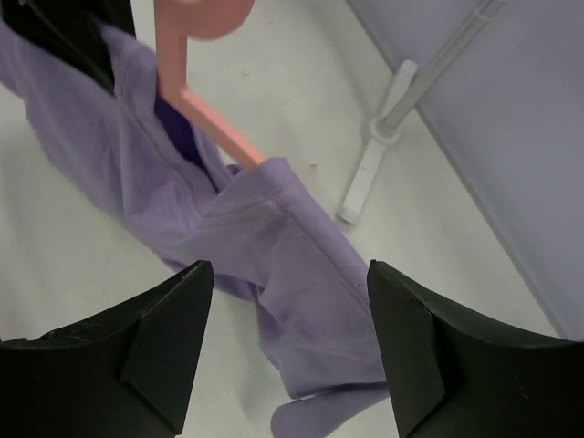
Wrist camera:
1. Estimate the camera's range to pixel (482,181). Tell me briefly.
The camera sees pixel (482,181) at a depth of 0.645 meters.
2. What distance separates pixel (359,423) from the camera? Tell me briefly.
Pixel (359,423) lies at roughly 0.451 meters from the camera.
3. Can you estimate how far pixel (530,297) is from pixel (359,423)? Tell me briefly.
distance from pixel (359,423) to pixel (530,297) is roughly 0.375 meters
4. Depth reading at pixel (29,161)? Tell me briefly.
The depth of pixel (29,161) is 0.442 meters.
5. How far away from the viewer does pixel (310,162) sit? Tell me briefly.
The camera sees pixel (310,162) at a depth of 0.564 meters.
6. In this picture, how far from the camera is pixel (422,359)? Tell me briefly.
The image puts pixel (422,359) at a depth of 0.088 meters.
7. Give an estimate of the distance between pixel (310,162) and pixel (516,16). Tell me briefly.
The straight-line distance between pixel (310,162) and pixel (516,16) is 0.360 meters.
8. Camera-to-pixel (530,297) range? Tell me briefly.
The distance between the lens and pixel (530,297) is 0.602 meters.
